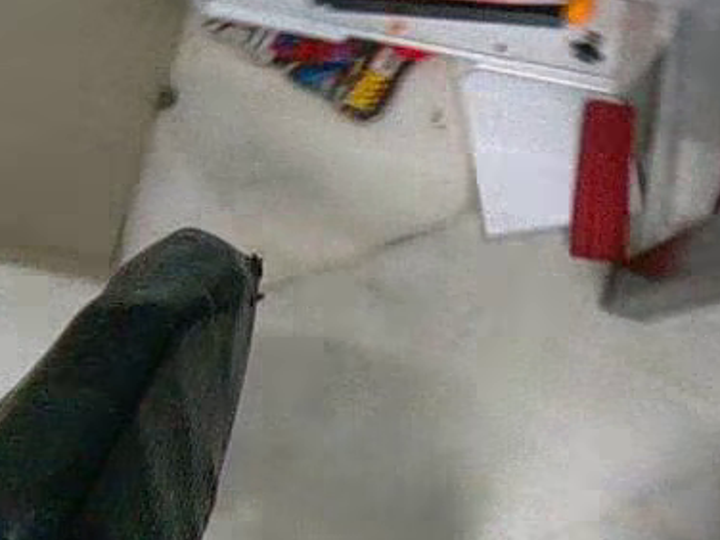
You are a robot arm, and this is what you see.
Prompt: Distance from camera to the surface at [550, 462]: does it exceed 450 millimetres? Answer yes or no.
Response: Yes

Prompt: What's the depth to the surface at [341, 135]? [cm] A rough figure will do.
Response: 69 centimetres

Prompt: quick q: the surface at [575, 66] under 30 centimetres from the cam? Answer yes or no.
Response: No

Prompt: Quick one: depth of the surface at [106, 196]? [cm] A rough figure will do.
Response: 66 centimetres

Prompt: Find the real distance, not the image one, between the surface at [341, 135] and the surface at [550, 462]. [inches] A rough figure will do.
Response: 13 inches

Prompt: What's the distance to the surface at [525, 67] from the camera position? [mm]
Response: 638 millimetres

